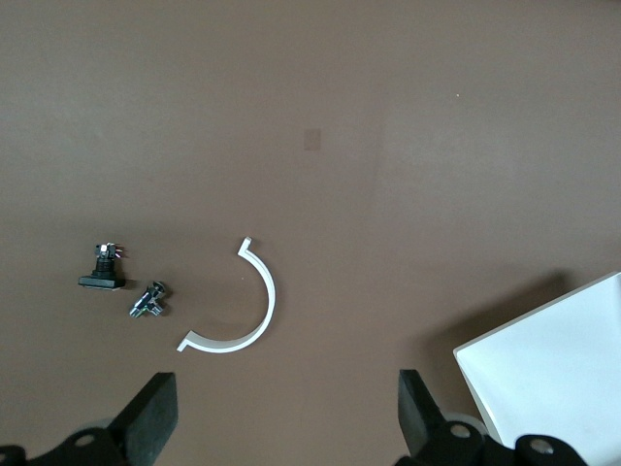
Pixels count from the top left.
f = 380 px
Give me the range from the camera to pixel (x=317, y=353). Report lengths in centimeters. Roughly 57.5 cm from the viewpoint.
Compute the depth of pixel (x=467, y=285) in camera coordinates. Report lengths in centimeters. The depth is 56.7 cm.
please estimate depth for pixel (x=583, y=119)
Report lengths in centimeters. It's 53.7 cm away.
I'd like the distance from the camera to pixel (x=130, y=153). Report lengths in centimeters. About 52.4 cm from the camera.
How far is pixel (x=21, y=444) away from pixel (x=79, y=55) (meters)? Approximately 0.585 m.
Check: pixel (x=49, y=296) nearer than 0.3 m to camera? No.
